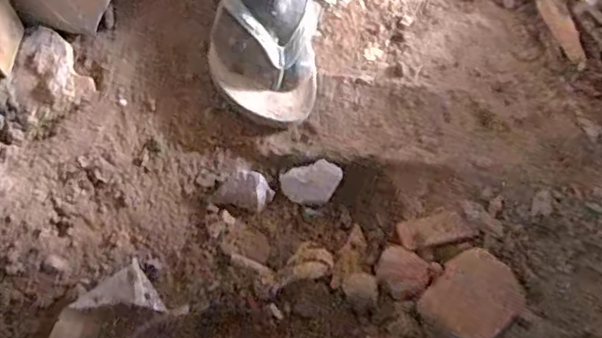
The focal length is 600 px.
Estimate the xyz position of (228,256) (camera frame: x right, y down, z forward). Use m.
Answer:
(-0.072, 0.086, 0.584)

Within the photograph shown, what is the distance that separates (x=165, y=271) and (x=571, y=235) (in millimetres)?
401

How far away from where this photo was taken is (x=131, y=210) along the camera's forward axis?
59.4 cm

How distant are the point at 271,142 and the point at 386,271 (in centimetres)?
17.2

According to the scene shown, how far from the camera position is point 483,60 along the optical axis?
71.6 cm

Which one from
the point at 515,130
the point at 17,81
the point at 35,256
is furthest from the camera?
the point at 515,130

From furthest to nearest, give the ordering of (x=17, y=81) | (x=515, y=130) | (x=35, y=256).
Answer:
1. (x=515, y=130)
2. (x=17, y=81)
3. (x=35, y=256)

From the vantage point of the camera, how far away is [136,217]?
0.591 metres

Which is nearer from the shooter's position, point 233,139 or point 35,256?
point 35,256

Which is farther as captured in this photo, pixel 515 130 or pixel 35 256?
pixel 515 130

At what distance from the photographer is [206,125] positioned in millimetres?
631

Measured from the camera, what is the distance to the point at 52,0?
0.555 metres

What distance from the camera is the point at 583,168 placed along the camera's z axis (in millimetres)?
656

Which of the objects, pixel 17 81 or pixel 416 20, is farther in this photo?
pixel 416 20

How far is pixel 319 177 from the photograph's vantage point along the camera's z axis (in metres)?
0.618

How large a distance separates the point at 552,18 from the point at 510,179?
20.9cm

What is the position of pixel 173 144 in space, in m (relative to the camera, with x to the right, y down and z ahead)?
(-0.136, -0.026, 0.624)

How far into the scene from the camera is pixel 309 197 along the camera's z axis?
2.022 feet

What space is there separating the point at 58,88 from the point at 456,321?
0.457 meters

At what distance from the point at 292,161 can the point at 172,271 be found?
164 millimetres

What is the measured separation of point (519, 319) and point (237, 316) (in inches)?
10.44

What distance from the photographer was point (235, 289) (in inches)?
22.60

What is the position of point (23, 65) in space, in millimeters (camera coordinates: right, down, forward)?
(-297, -112, 611)
